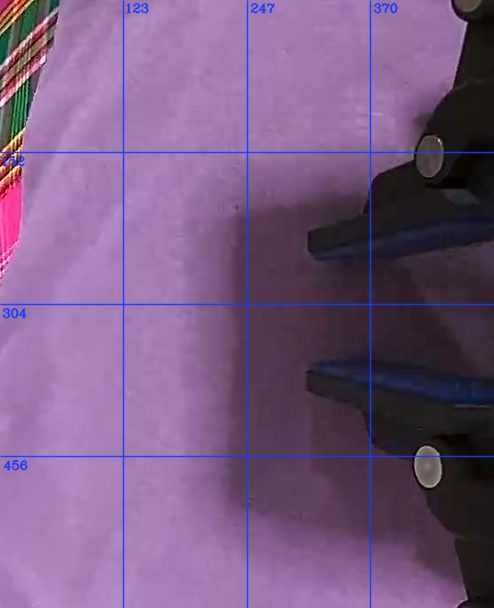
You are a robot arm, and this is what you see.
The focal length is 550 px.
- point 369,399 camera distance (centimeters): 9.7
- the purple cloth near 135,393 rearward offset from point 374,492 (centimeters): 4.1
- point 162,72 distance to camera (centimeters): 18.1
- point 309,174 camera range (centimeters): 14.1
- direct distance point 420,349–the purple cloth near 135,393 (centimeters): 8.3
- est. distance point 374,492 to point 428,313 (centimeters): 4.2
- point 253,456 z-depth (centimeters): 13.4
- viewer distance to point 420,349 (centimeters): 11.8
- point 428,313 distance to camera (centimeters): 11.8
